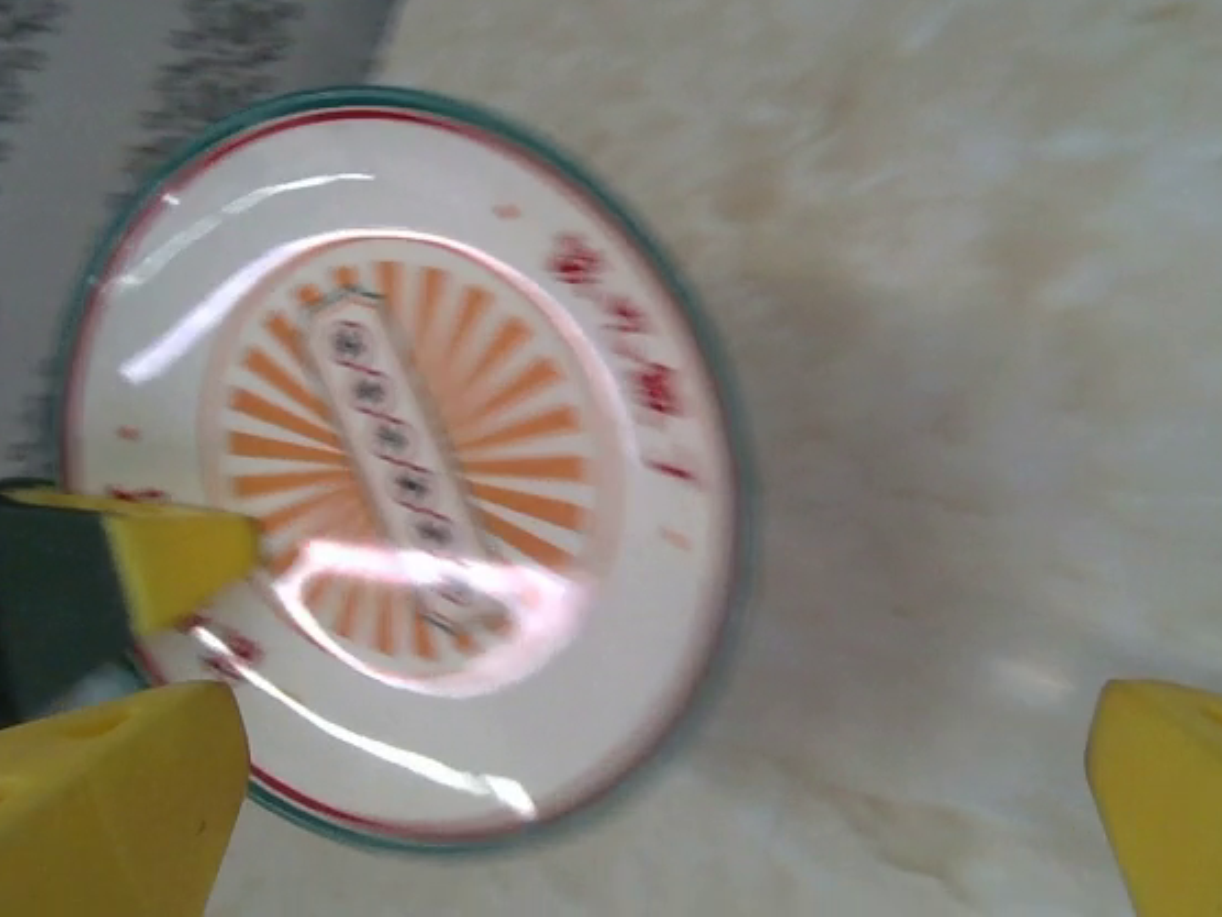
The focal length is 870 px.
Measured from the camera, the round plate at <376, 328> is 23.0 cm away.
Edge to edge, the round plate at <376, 328> spans 19.8 cm.
